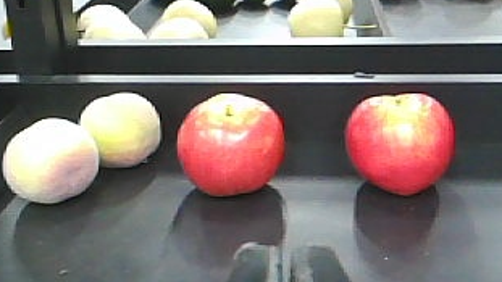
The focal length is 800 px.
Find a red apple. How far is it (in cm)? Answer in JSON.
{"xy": [231, 134], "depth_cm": 70.3}
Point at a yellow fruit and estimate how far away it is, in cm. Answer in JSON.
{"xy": [123, 123], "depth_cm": 77.9}
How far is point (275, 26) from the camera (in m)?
1.215
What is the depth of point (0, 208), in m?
0.736
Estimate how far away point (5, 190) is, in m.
0.769
